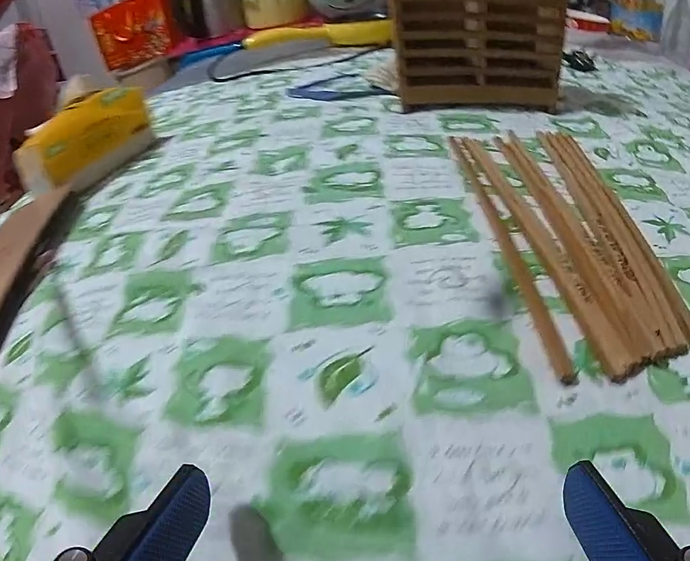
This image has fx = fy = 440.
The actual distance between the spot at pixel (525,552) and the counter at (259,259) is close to 172 mm.
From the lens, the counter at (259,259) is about 215 mm away.
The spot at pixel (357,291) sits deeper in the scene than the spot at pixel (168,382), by 26 mm.
